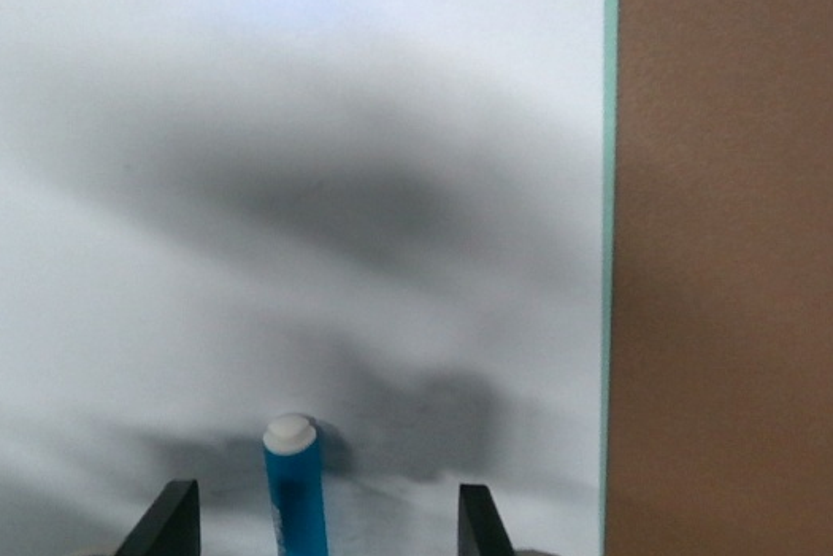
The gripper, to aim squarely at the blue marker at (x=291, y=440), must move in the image up.
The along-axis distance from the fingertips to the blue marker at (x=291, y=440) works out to 14 mm.
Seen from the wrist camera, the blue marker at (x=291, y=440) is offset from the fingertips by 13 mm to the left.
